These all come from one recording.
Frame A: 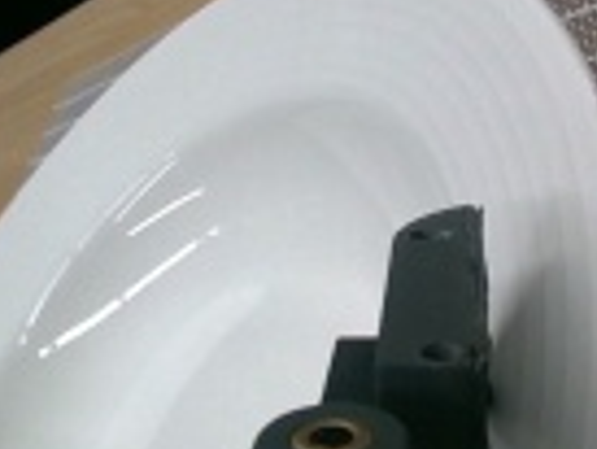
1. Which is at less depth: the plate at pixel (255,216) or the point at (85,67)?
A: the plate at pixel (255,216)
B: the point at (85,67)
A: the plate at pixel (255,216)
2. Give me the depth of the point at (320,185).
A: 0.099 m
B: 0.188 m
B: 0.188 m
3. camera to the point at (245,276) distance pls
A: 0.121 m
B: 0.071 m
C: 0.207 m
C: 0.207 m
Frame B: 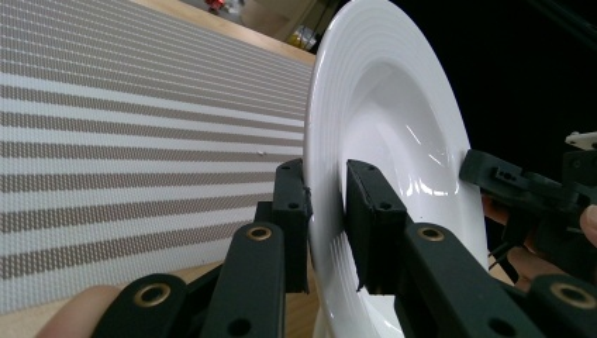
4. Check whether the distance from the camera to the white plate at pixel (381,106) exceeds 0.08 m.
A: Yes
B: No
A: Yes
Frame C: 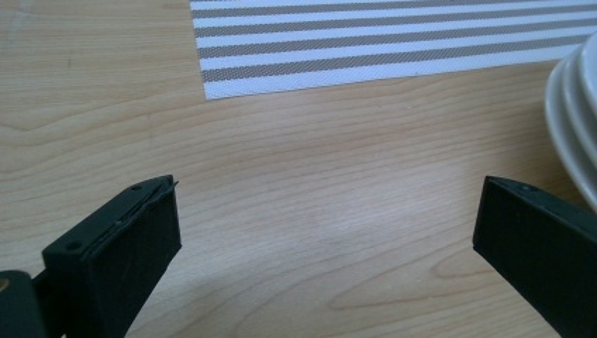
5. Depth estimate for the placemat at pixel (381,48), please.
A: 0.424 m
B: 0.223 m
B: 0.223 m
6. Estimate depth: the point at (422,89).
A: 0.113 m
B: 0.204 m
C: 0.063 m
B: 0.204 m
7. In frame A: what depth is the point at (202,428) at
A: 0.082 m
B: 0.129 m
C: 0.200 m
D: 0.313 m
C: 0.200 m
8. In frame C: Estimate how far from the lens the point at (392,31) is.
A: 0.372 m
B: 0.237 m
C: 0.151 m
B: 0.237 m
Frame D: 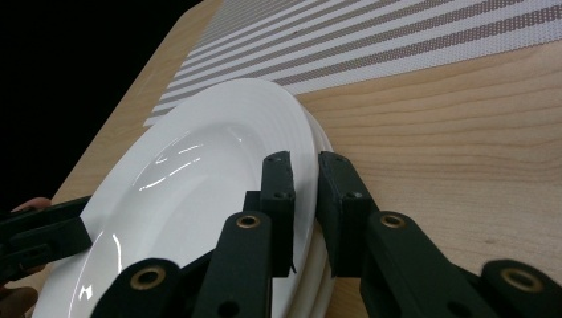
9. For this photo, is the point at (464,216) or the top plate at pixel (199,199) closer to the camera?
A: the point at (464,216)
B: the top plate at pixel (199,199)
A: the point at (464,216)
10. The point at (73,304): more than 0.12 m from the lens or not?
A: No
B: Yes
B: Yes
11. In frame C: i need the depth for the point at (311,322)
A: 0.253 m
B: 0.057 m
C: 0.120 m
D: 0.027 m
C: 0.120 m
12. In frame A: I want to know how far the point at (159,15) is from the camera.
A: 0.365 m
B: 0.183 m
A: 0.365 m
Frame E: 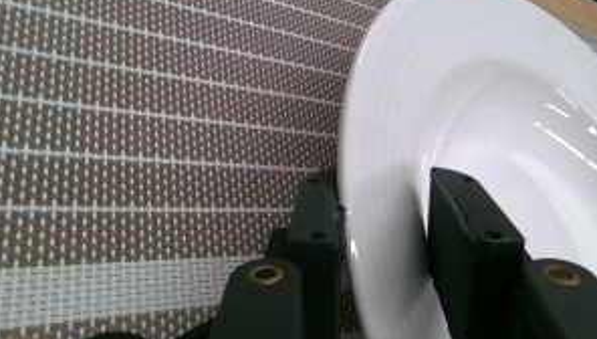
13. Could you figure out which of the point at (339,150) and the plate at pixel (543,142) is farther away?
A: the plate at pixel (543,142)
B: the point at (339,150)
A: the plate at pixel (543,142)
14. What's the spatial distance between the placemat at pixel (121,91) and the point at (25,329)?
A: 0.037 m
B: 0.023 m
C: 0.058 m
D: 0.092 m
C: 0.058 m
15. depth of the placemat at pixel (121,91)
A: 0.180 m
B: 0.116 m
B: 0.116 m
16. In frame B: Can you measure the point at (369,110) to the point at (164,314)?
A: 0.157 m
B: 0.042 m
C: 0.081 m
A: 0.157 m
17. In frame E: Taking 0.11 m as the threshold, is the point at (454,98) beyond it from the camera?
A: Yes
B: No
A: Yes
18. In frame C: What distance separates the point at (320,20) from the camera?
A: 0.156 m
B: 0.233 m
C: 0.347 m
B: 0.233 m
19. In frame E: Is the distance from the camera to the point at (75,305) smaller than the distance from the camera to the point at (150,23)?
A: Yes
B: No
A: Yes
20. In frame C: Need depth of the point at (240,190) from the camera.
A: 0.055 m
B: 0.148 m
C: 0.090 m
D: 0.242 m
B: 0.148 m
